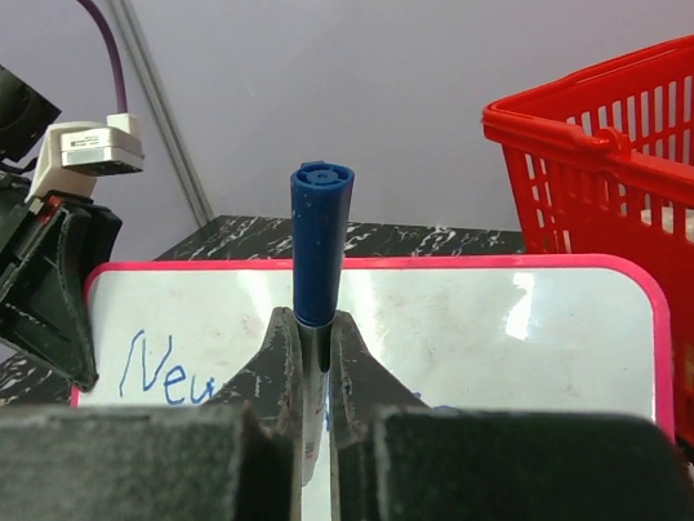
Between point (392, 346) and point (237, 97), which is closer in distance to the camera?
point (392, 346)

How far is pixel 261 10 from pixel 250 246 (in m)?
0.377

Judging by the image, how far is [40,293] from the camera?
0.328m

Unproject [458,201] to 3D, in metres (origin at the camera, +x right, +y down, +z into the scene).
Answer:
(0.163, -0.086, 0.749)

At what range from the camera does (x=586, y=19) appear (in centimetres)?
54.7

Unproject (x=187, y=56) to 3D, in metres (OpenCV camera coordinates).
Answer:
(-0.278, -0.356, 0.865)

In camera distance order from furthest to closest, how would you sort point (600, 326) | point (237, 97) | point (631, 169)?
point (237, 97)
point (631, 169)
point (600, 326)

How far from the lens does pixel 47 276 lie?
32.6cm

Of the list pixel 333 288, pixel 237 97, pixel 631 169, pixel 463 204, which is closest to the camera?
pixel 333 288

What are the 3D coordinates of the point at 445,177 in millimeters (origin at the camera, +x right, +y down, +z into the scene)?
(142, -120, 738)

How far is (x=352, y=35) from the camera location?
691mm

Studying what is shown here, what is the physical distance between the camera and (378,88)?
0.716 metres

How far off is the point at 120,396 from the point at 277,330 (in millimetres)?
243

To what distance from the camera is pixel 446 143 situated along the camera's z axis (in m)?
0.708

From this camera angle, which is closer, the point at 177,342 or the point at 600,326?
the point at 600,326

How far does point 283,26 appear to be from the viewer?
73.7 centimetres

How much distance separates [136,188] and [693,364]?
886 millimetres

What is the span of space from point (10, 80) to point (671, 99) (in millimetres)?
558

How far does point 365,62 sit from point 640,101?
0.362 meters

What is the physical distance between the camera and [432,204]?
775 millimetres

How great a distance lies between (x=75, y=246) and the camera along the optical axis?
1.076 ft

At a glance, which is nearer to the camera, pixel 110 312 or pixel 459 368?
pixel 459 368

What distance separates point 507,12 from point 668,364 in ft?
1.635
